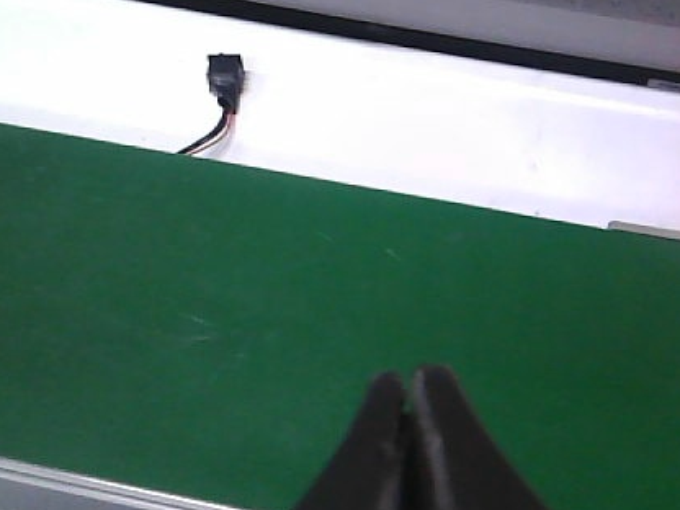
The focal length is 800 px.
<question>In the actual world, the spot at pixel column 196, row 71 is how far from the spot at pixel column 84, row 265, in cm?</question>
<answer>roughly 20.8 cm</answer>
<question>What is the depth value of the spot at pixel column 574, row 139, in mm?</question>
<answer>About 464 mm.</answer>
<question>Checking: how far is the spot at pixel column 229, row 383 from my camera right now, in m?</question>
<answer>Its depth is about 0.312 m.</answer>
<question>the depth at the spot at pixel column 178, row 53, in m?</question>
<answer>0.524 m from the camera.</answer>
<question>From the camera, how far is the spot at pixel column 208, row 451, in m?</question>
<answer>I'd say 0.297 m.</answer>
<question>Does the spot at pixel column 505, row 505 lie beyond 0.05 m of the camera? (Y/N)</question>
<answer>Y</answer>
